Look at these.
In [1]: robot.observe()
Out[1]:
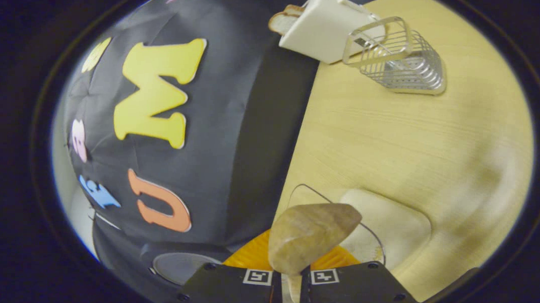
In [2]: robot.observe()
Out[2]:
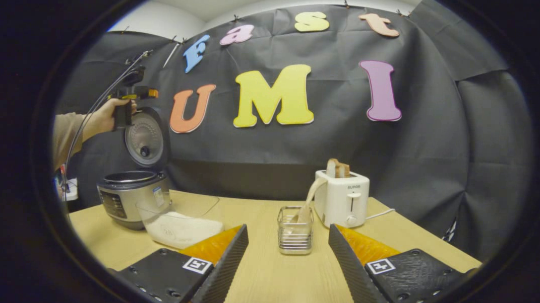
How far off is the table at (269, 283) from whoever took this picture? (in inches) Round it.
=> 7 in
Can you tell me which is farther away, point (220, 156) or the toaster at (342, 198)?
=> point (220, 156)
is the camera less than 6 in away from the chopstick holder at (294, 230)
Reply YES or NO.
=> NO
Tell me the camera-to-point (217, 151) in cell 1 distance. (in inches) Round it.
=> 18 in
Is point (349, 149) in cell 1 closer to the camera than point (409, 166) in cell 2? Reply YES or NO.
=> YES
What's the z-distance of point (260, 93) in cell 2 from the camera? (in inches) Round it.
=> 27 in
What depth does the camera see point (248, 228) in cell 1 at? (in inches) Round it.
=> 22 in
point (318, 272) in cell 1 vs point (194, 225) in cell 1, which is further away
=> point (194, 225) in cell 1
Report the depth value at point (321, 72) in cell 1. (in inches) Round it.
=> 17 in
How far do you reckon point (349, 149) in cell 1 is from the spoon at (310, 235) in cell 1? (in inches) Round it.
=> 11 in
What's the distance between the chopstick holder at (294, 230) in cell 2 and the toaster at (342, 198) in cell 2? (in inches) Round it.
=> 7 in
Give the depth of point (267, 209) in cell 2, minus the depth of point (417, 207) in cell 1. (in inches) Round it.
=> 16 in
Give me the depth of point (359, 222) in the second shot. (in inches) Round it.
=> 15 in
